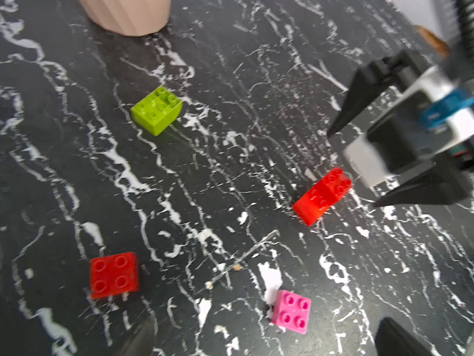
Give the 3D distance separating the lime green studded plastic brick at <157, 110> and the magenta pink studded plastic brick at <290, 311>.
25.3 cm
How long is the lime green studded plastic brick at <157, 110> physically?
It's 5.2 cm long.
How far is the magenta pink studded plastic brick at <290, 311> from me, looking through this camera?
The camera is 23.1 cm from the magenta pink studded plastic brick at <290, 311>.
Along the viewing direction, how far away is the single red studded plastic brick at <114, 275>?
Roughly 20.1 cm.
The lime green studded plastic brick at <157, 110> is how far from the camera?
I'd say 26.6 cm.
